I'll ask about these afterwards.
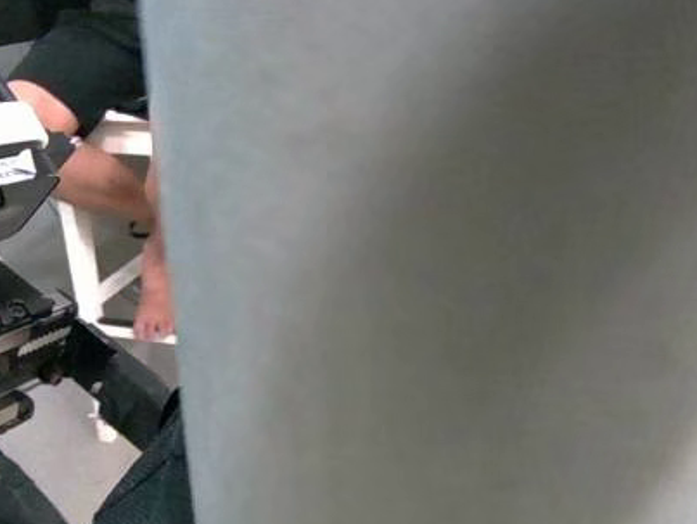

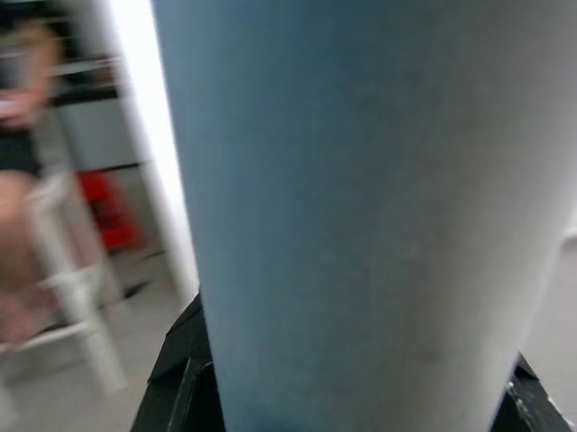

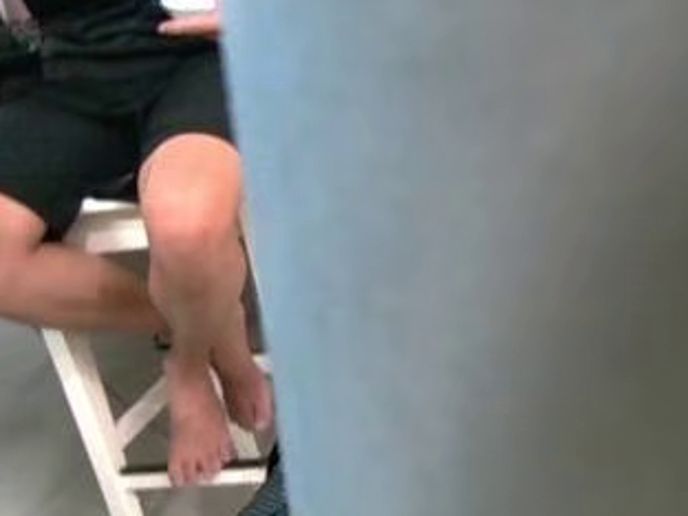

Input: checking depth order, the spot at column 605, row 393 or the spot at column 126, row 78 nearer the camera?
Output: The spot at column 605, row 393.
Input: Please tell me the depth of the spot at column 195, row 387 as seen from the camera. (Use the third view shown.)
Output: About 116.2 cm.
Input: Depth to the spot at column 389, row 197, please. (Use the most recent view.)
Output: About 4.6 cm.
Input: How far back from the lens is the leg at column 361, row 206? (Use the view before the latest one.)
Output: About 4.5 cm.
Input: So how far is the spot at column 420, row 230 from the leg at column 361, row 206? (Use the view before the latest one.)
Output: About 0.8 cm.
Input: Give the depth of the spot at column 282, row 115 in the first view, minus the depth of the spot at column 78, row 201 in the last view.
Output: -106.0 cm.
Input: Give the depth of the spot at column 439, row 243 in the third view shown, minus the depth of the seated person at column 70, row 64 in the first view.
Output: -91.6 cm.
